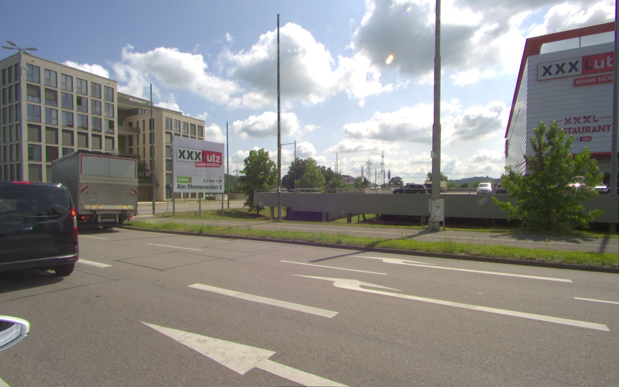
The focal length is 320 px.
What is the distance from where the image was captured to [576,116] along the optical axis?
5606 cm

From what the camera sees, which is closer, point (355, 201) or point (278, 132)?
point (278, 132)

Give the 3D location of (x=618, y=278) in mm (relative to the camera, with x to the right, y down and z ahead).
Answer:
(6228, 1538, 6378)

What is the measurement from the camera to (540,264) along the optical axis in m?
7.48

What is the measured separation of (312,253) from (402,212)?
11786 mm

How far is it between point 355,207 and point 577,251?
1322cm

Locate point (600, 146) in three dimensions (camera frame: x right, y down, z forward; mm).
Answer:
(50067, -8828, 54526)

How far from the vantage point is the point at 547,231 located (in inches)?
470

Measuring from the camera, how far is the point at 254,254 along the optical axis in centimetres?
916

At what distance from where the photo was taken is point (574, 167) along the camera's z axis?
1167 centimetres

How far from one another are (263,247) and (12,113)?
251ft

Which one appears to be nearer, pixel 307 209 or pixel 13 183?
pixel 307 209

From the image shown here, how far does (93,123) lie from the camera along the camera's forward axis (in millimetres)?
67674

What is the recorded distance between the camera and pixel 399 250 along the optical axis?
9387mm

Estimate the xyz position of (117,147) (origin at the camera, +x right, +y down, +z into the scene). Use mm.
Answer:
(-43908, -11314, 72392)

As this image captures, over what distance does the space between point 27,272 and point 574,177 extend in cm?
1638

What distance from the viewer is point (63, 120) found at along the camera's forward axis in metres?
62.8

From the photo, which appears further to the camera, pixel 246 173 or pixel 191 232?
pixel 246 173

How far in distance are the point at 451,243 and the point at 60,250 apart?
924cm

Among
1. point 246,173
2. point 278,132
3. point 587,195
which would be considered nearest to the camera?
point 587,195

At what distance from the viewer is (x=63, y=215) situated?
6018mm

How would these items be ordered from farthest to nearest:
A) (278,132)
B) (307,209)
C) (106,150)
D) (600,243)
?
1. (106,150)
2. (307,209)
3. (278,132)
4. (600,243)

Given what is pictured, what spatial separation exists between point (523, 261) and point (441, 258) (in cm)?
185
